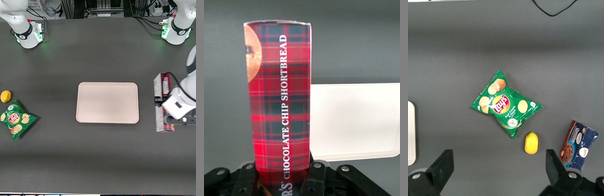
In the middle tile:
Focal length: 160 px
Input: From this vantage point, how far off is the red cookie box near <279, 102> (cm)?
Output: 10.2 cm
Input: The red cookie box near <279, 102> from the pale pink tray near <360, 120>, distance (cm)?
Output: 47.5 cm
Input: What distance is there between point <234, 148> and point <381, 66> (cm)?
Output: 51.9 cm
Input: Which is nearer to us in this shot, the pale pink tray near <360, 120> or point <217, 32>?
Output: point <217, 32>
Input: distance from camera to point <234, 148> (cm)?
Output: 49.1 cm
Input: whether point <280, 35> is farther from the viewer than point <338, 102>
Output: no
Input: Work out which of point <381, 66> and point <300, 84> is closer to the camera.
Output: point <300, 84>
